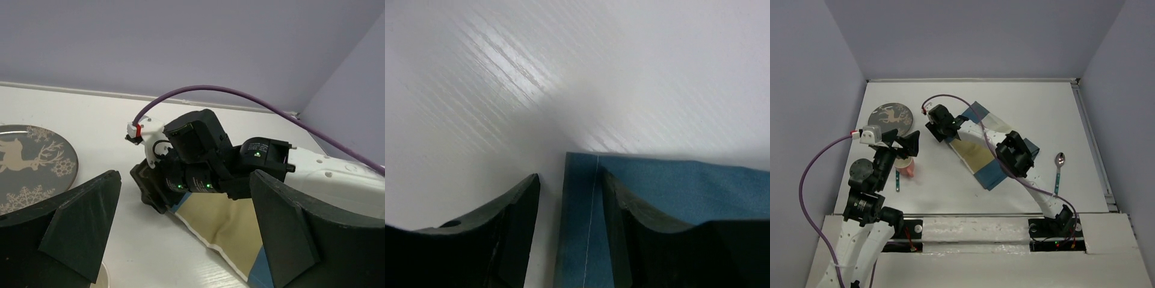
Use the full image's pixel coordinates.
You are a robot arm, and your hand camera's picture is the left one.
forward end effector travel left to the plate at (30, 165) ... 7 inches
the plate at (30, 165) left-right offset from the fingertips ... left 12 inches
